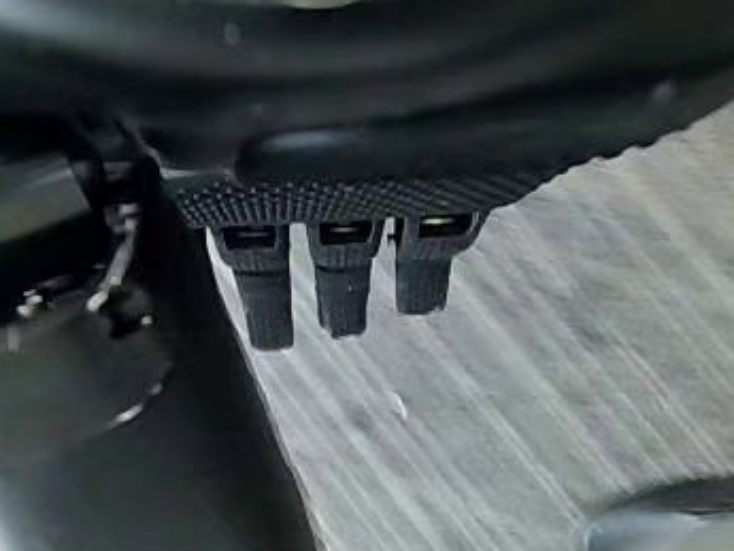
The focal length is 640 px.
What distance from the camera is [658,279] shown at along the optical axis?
1.902 ft

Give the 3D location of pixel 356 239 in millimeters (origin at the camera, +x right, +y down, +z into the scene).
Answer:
(-2, -7, 128)

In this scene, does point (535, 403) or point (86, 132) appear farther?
point (535, 403)

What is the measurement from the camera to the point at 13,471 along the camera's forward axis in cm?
6.3

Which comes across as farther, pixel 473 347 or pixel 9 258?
pixel 473 347

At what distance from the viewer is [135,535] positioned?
7.0cm

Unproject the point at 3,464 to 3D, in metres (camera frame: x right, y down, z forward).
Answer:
(-0.040, 0.021, 0.063)

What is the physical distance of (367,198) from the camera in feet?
0.263

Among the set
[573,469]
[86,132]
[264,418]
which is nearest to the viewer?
[86,132]

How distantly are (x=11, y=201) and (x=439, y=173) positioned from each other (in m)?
0.042

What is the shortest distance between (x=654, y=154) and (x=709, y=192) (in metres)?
0.052

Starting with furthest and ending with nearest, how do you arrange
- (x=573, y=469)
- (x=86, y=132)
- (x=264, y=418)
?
1. (x=573, y=469)
2. (x=264, y=418)
3. (x=86, y=132)

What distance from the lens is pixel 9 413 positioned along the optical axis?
6.1cm

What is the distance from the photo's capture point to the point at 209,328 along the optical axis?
0.244ft

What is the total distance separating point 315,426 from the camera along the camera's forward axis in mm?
616

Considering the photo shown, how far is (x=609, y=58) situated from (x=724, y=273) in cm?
58.2

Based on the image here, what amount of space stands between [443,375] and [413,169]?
0.551 meters

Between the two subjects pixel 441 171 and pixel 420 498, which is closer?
pixel 441 171

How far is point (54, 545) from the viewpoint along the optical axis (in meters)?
0.068

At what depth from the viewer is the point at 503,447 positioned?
0.589 meters

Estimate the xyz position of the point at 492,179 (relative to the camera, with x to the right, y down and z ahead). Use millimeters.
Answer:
(13, -9, 72)

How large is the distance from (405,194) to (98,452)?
4.5 cm

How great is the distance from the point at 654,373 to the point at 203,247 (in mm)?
567
